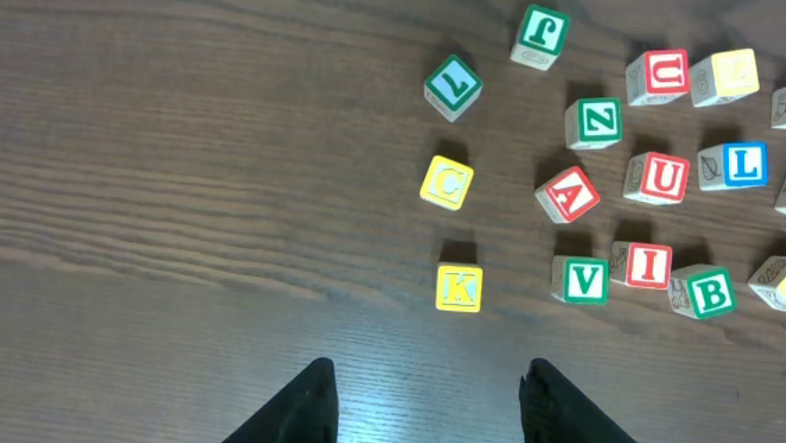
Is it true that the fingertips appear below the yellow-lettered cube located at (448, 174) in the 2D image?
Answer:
yes
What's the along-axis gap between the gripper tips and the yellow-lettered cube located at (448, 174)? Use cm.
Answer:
22.1
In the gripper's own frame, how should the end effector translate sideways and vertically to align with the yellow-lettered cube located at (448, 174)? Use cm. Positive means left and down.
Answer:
[-1.6, 3.3]
